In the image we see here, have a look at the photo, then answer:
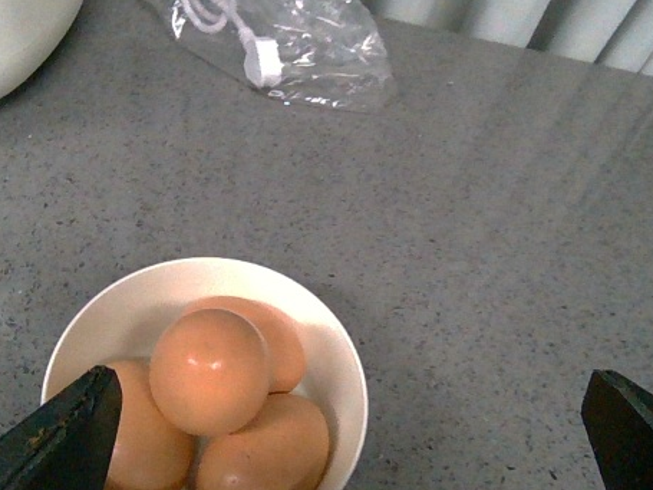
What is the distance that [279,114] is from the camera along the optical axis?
1.302ft

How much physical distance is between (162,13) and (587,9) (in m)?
0.376

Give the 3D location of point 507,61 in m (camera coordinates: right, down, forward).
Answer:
(0.161, -0.164, 0.522)

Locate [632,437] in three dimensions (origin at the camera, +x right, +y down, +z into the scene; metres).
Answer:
(0.047, 0.030, 0.089)

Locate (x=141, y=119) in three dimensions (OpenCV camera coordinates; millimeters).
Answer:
(-119, -80, 362)

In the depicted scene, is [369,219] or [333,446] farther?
[369,219]

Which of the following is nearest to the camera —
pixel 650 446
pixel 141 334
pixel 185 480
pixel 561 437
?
pixel 650 446

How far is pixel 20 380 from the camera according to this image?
0.237 metres

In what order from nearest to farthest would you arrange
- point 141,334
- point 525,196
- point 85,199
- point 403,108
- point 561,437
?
point 141,334
point 561,437
point 85,199
point 525,196
point 403,108

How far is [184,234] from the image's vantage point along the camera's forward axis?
0.309 metres

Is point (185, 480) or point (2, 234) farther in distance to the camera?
point (2, 234)

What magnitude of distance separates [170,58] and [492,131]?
0.246 metres

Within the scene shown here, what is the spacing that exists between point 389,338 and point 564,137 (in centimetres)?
26.2

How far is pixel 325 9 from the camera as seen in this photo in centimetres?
41.8

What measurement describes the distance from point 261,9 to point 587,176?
0.881 ft

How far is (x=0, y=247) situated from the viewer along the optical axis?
0.912ft

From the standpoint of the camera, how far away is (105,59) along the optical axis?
0.394 m

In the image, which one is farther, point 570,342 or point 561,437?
point 570,342

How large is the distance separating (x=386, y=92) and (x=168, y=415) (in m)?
0.305

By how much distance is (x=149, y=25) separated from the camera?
0.433m

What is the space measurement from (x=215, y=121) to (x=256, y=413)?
0.236 m

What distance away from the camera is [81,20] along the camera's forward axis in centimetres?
41.8

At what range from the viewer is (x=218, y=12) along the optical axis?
42.5cm
